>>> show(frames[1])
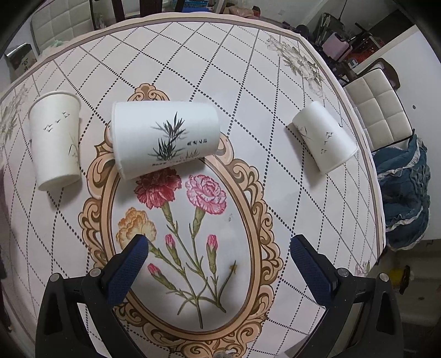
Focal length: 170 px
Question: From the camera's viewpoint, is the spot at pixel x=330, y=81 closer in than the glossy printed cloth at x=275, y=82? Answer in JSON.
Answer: {"answer": false}

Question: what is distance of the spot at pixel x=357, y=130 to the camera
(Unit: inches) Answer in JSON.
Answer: {"answer_in": 11.8}

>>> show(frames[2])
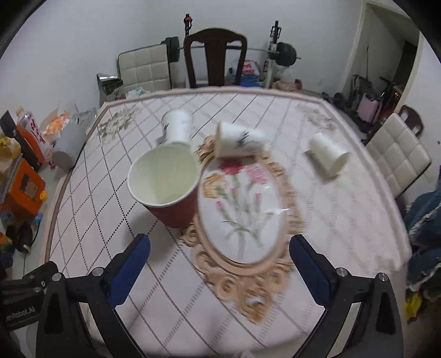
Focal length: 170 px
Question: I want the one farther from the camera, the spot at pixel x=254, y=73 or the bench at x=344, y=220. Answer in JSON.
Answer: {"answer": "spot at pixel x=254, y=73"}

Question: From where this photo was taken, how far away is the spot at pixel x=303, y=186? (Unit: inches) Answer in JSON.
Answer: {"answer_in": 12.5}

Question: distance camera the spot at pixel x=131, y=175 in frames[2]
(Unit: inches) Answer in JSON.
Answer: {"answer_in": 7.3}

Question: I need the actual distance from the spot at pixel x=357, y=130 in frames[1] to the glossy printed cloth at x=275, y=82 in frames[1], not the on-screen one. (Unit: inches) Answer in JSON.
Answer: {"answer_in": 10.2}

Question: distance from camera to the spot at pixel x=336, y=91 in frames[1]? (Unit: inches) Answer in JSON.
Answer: {"answer_in": 12.0}

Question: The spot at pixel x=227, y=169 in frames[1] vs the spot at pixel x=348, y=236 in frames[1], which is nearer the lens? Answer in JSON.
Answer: {"answer": "spot at pixel x=227, y=169 in frames[1]"}

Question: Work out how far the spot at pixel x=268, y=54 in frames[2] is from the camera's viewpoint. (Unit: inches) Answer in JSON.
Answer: {"answer_in": 60.6}

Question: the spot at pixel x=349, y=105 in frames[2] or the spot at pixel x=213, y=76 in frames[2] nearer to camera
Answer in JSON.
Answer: {"answer": "spot at pixel x=213, y=76 in frames[2]"}

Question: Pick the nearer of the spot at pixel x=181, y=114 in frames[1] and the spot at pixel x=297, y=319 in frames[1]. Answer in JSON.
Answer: {"answer": "spot at pixel x=181, y=114 in frames[1]"}

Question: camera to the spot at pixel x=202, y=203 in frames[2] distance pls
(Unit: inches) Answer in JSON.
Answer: {"answer_in": 11.4}

